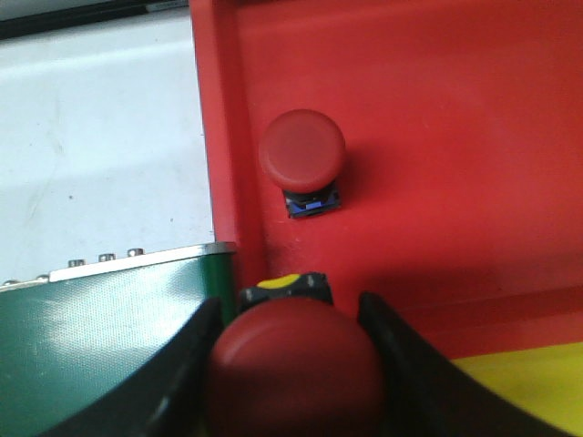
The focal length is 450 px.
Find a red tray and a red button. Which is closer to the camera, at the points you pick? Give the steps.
Red tray: pixel (452, 96), depth ≈ 27.8 cm
Red button: pixel (302, 146), depth ≈ 19.7 cm
Depths: 19.7 < 27.8
Closer: red button
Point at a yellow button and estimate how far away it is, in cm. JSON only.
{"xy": [284, 281], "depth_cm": 10.9}
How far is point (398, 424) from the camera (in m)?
0.081
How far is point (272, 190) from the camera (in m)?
0.271
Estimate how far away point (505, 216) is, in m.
0.259
